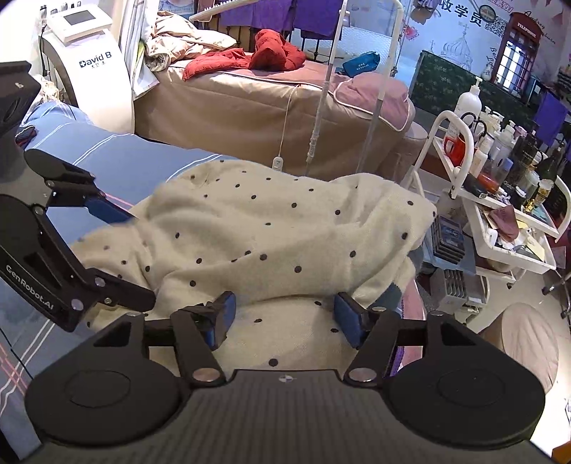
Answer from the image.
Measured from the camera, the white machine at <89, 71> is 765 mm away.
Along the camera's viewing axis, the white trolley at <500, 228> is 545 mm out.
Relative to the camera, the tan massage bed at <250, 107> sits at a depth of 1050 mm.
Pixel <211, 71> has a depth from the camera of 1016 mm.
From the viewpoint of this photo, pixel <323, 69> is 1252 mm away.
